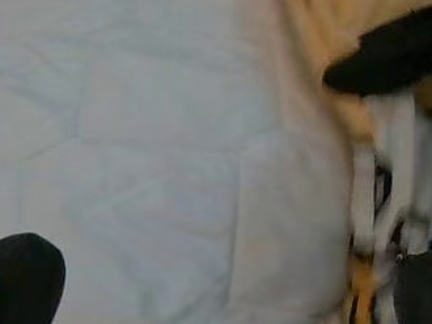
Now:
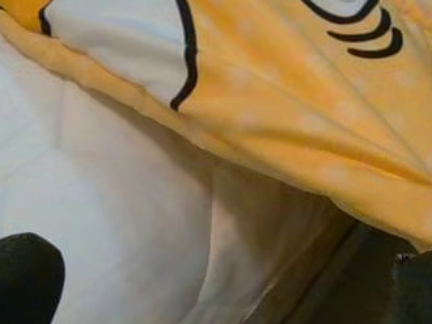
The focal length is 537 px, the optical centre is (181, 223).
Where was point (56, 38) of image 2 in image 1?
moved
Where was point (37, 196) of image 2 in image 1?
out of view
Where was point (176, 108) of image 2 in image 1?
moved
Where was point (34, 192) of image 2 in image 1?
out of view
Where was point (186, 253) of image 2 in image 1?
out of view
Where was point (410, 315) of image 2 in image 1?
on the gripper
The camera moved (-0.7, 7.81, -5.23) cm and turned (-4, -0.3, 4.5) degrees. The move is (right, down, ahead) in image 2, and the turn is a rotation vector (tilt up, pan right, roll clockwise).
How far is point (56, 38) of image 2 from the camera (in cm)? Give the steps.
In image 1: it moved, so can't triangulate
Depth by eye ≈ 31.3 cm
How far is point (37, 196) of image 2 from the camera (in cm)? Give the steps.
In image 1: out of view, so can't triangulate
Depth by eye ≈ 29.6 cm
